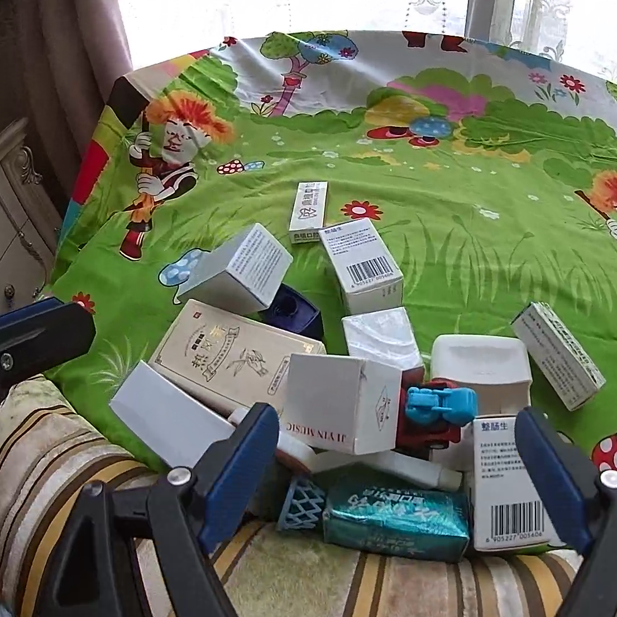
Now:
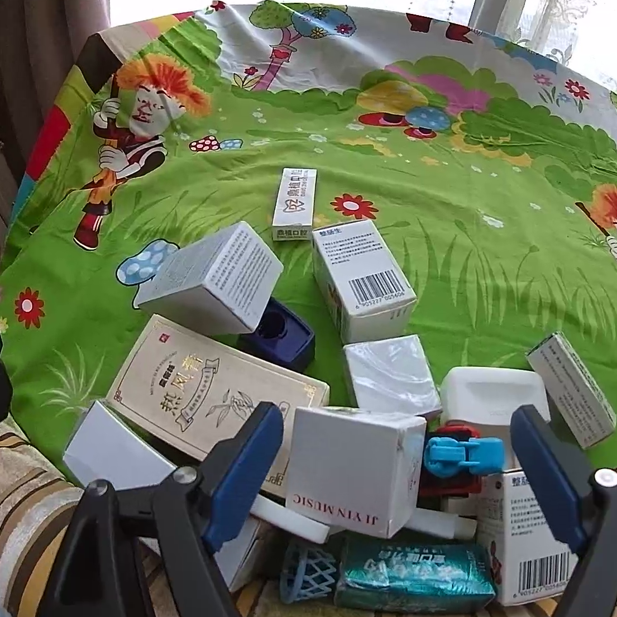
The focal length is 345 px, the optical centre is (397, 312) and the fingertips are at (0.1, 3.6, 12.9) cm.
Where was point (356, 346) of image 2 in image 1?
[352, 317]
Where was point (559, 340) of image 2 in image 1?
[537, 308]
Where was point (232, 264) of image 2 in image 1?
[249, 255]
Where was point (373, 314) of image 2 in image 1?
[366, 291]
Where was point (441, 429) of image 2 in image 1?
[424, 385]
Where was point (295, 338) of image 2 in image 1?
[304, 316]
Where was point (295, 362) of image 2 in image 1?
[303, 333]
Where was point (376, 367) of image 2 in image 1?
[367, 333]
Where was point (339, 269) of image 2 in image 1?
[339, 258]
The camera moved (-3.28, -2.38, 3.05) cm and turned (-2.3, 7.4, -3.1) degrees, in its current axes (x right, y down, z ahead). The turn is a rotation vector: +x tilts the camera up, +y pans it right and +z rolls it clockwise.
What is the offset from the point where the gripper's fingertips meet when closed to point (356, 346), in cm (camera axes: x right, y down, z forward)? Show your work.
Match in image 1: (352, 317)
Lens distortion: small
Without the rotation = (352, 317) rotated by (2.3, -7.4, 3.1) degrees = (306, 299)
Shift in x = 306 - 356 = -50 px
Pixels from centre = 306 - 397 = -91 px
Depth = (focal length · move right - pixels from centre · move ahead) / shift = (345 · (-3.28) - (-91) · 3.05) / (-50) = (-1131.6 - (-277.55)) / (-50) = -854.05 / (-50) = 17.1 cm
Right of the camera = (x - centre x) · depth / focal length = (356 - 397) · 17.1 / 345 = -2.0 cm
Down from the camera = (y - centre y) · depth / focal length = (346 - 312) · 17.1 / 345 = 1.7 cm
From the fingertips = (right, down, depth) - fingertips = (-2.0, 1.7, 17.1) - (0.1, 3.6, 12.9) = (-2.1, -1.9, 4.2) cm
Would the fingertips close on that exact spot? no
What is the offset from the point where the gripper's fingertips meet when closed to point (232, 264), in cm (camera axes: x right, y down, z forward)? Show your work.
Match in image 1: (249, 255)
Lens distortion: large, but it mostly cancels out here
Without the rotation = (249, 255) rotated by (2.3, -7.4, 3.1) degrees = (195, 226)
Shift in y = 226 - 264 = -38 px
Pixels from centre = 226 - 312 = -86 px
Depth = (focal length · move down - pixels from centre · move ahead) / shift = (345 · (-2.38) - (-86) · 3.05) / (-38) = (-821.1 - (-262.3)) / (-38) = -558.8 / (-38) = 14.7 cm
Right of the camera ≈ -7.7 cm
Down from the camera ≈ -2.2 cm
From the fingertips = (right, down, depth) - fingertips = (-7.7, -2.2, 14.7) - (0.1, 3.6, 12.9) = (-7.8, -5.8, 1.8) cm
Would the fingertips close on that exact spot? no
